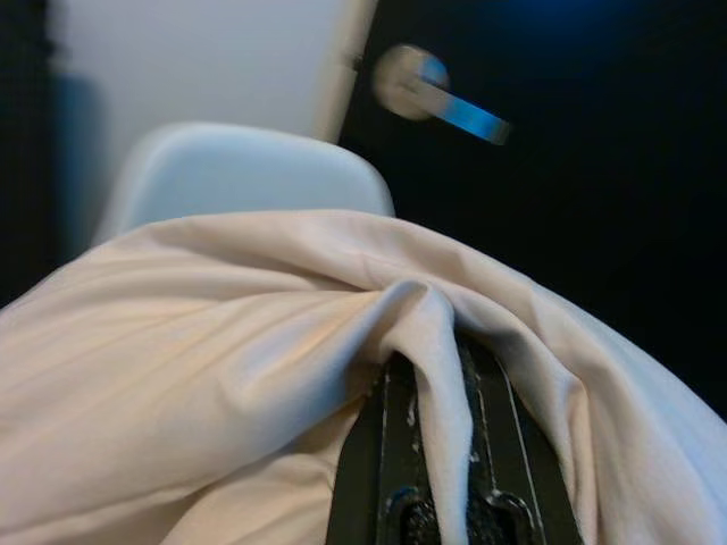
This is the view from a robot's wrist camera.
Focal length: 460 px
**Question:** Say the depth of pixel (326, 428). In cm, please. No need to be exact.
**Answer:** around 8 centimetres

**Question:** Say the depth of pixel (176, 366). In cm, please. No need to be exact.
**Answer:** around 10 centimetres

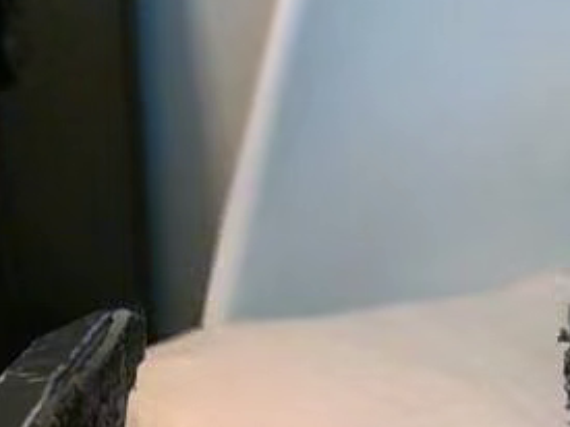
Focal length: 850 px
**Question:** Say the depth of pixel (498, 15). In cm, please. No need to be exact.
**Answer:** around 53 centimetres

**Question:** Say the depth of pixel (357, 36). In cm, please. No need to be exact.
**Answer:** around 50 centimetres

